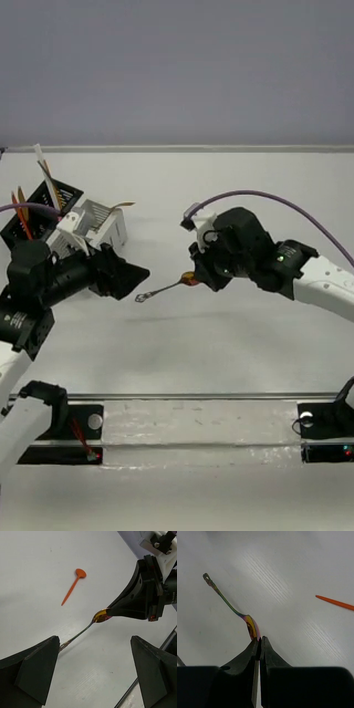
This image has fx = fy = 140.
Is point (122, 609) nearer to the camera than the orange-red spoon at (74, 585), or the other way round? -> Going with point (122, 609).
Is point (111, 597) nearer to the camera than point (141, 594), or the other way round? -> Going with point (141, 594).
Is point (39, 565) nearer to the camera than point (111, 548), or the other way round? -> Going with point (39, 565).
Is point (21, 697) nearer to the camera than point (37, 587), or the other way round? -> Going with point (21, 697).
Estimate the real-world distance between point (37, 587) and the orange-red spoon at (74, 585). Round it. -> Somewhere around 5in.
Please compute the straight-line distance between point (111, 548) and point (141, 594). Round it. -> About 21in.
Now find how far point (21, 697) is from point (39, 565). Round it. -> About 17in, straight-line.
